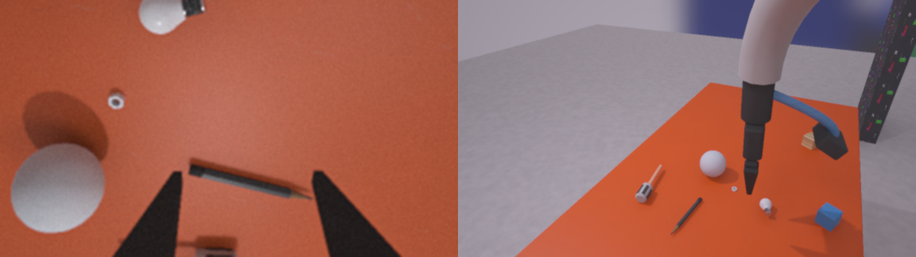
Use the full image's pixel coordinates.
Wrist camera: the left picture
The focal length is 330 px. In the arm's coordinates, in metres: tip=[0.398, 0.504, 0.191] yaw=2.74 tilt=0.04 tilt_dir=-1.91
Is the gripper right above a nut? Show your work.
Nut: pixel (116, 103)
Going straight down, the gripper lands at: (237, 61)
Offset right in the picture ≈ -0.087 m
Offset up in the picture ≈ -0.033 m
Picture right, in the arm's axes = (cos(yaw), sin(yaw)) = (cos(2.74), sin(2.74)) = (-0.920, 0.391)
Picture up, in the arm's axes = (-sin(yaw), cos(yaw)) = (-0.391, -0.920)
Move = offset right · picture right + offset up · picture up = -0.087 · (-0.920, 0.391) + (-0.033) · (-0.391, -0.920) = (0.093, -0.004) m
New position = tip + move = (0.398, 0.504) + (0.093, -0.004) = (0.491, 0.500) m
Length of the move = √(0.093² + (-0.004)²) = 0.093 m
Lined up (within 0.02 m)? 0.093 ≥ 0.02, so no
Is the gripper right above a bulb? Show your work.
Bulb: pixel (169, 10)
Going straight down, the gripper lands at: (237, 61)
Offset right in the picture ≈ -0.040 m
Offset up in the picture ≈ 0.043 m
Picture right, in the arm's axes = (cos(yaw), sin(yaw)) = (cos(2.74), sin(2.74)) = (-0.920, 0.391)
Picture up, in the arm's axes = (-sin(yaw), cos(yaw)) = (-0.391, -0.920)
Move = offset right · picture right + offset up · picture up = -0.040 · (-0.920, 0.391) + 0.043 · (-0.391, -0.920) = (0.020, -0.055) m
New position = tip + move = (0.398, 0.504) + (0.020, -0.055) = (0.418, 0.449) m
Length of the move = √(0.020² + (-0.055)²) = 0.059 m
Lined up (within 0.02 m)? 0.059 ≥ 0.02, so no
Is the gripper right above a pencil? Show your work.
Pencil: pixel (245, 183)
Going straight down, the gripper lands at: (237, 61)
Offset right in the picture ≈ 0.007 m
Offset up in the picture ≈ -0.108 m
Picture right, in the arm's axes = (cos(yaw), sin(yaw)) = (cos(2.74), sin(2.74)) = (-0.920, 0.391)
Picture up, in the arm's axes = (-sin(yaw), cos(yaw)) = (-0.391, -0.920)
Move = offset right · picture right + offset up · picture up = 0.007 · (-0.920, 0.391) + (-0.108) · (-0.391, -0.920) = (0.036, 0.102) m
New position = tip + move = (0.398, 0.504) + (0.036, 0.102) = (0.434, 0.606) m
Length of the move = √(0.036² + 0.102²) = 0.108 m
Lined up (within 0.02 m)? 0.108 ≥ 0.02, so no
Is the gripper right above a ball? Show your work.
Ball: pixel (58, 188)
Going straight down, the gripper lands at: (237, 61)
Offset right in the picture ≈ -0.117 m
Offset up in the picture ≈ -0.065 m
Picture right, in the arm's axes = (cos(yaw), sin(yaw)) = (cos(2.74), sin(2.74)) = (-0.920, 0.391)
Picture up, in the arm's axes = (-sin(yaw), cos(yaw)) = (-0.391, -0.920)
Move = offset right · picture right + offset up · picture up = -0.117 · (-0.920, 0.391) + (-0.065) · (-0.391, -0.920) = (0.133, 0.014) m
New position = tip + move = (0.398, 0.504) + (0.133, 0.014) = (0.531, 0.518) m
Length of the move = √(0.133² + 0.014²) = 0.134 m
Lined up (within 0.02 m)? 0.134 ≥ 0.02, so no
